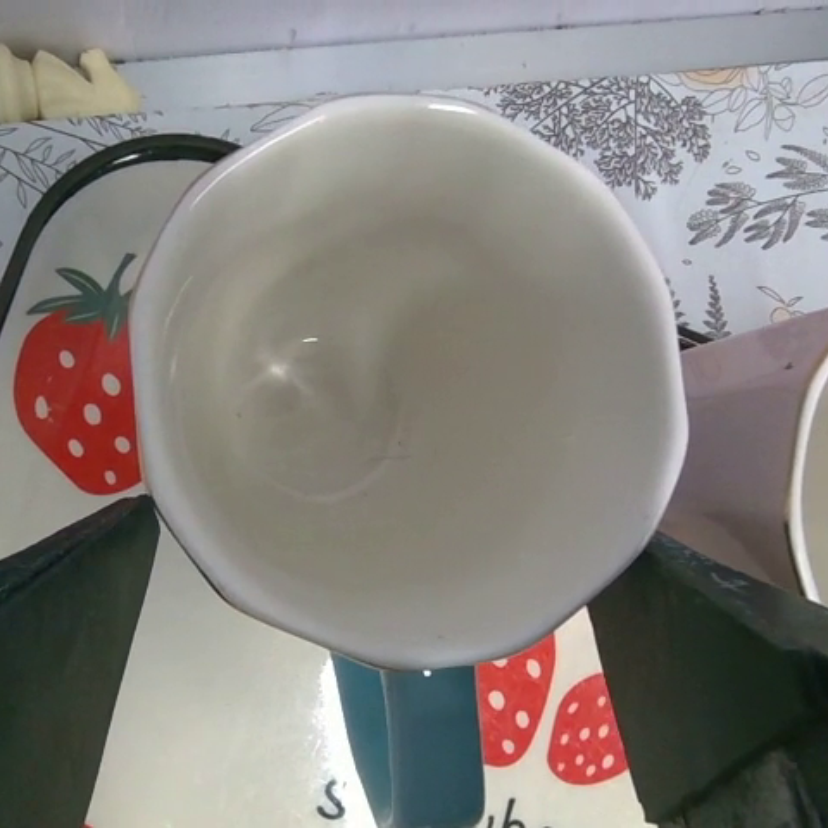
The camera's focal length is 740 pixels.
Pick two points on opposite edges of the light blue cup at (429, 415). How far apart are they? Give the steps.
True size ≈ 8.0 cm
Endpoints: (238, 150), (572, 613)
Size in the image = sqrt((572 - 238)^2 + (613 - 150)^2) = 571 px
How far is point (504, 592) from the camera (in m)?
0.11
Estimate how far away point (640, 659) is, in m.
0.11
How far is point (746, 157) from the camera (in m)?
0.26
